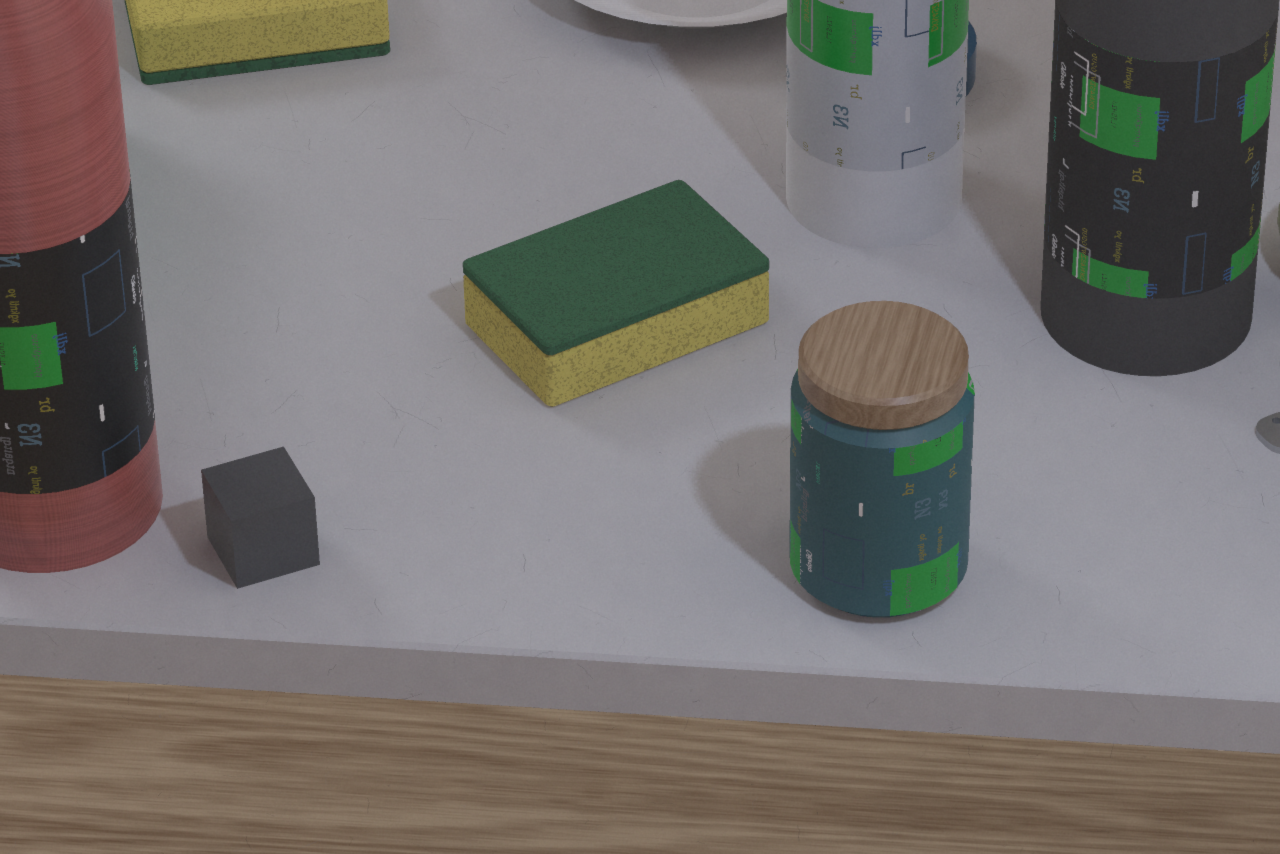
spatial distance the jar @ (881, 459) to the sponge @ (616, 292): 0.7 feet.
camera depth of the jar @ (881, 459): 5.7 feet.
the sponge @ (616, 292) z-depth: 6.2 feet.
less depth (the block @ (260, 517) vs the point at (734, 12)): The block @ (260, 517).
the point at (443, 852) minus the point at (1234, 613) depth: 4.0 feet.
deeper object, the point at (605, 781) vs the point at (953, 138): The point at (605, 781).
